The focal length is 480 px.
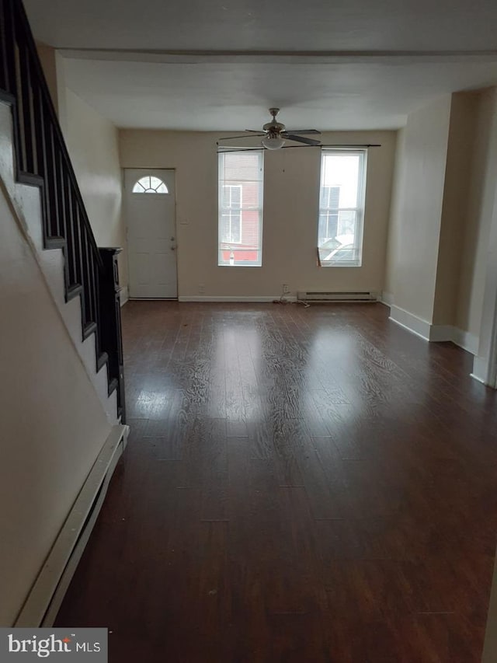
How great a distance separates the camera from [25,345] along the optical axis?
168cm

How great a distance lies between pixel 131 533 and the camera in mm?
2170

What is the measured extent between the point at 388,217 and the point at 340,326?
2611 mm

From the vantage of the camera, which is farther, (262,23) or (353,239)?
(353,239)

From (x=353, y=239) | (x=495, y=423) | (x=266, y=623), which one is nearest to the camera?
(x=266, y=623)

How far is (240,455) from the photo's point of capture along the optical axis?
2.92 meters

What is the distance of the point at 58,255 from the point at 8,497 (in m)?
1.01

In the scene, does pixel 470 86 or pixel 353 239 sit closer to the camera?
pixel 470 86

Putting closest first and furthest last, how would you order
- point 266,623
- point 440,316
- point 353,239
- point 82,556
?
point 266,623 < point 82,556 < point 440,316 < point 353,239

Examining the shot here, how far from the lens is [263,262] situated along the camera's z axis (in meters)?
8.09

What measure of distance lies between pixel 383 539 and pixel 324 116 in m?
5.73

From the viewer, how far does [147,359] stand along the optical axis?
191 inches

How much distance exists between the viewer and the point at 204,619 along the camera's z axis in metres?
1.71

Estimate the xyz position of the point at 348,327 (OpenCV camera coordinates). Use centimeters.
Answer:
(134, -5, 640)

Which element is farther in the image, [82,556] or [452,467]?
[452,467]

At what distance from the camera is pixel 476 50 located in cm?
378

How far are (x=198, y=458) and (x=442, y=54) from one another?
3.66 metres

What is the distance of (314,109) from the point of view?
602 centimetres

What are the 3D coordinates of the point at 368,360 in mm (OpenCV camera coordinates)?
(1243, 298, 4957)

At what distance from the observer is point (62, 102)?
3982mm

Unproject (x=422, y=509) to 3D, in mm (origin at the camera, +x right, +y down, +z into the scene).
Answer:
(870, 887, 2387)

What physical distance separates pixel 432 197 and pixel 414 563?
4.66 meters

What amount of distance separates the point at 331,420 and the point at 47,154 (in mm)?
2454
